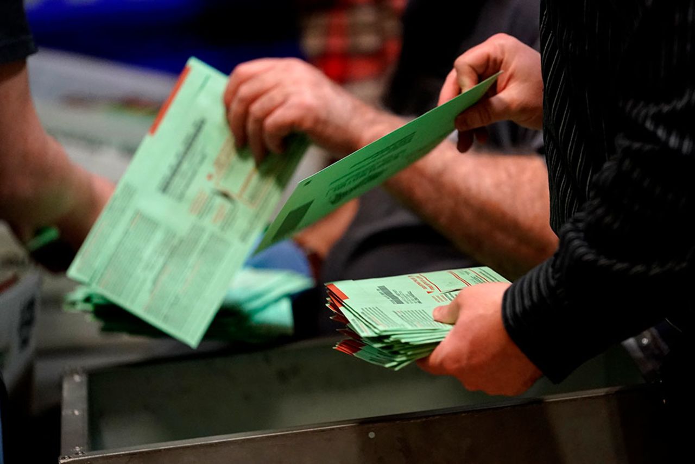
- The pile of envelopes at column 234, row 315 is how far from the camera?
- 1.157 m
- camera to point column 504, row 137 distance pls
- 1.186 m
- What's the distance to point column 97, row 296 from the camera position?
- 1.129 m
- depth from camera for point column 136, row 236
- 1.116 m
